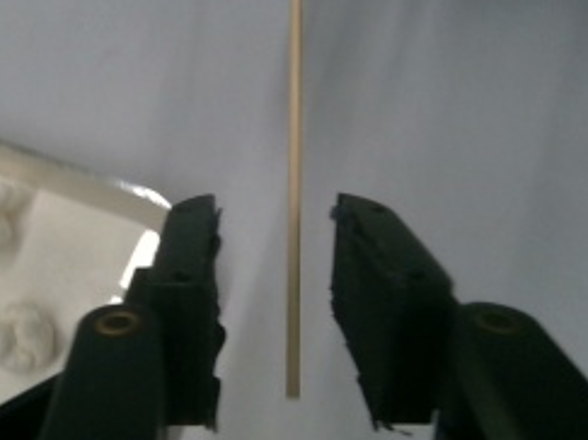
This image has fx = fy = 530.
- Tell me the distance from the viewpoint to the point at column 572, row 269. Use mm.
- 177 mm.
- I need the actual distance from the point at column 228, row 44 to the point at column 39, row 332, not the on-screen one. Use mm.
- 113 mm.
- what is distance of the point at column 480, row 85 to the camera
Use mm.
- 185 mm.
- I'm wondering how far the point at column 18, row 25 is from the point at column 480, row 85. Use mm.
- 163 mm.
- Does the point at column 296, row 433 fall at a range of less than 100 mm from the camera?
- No.
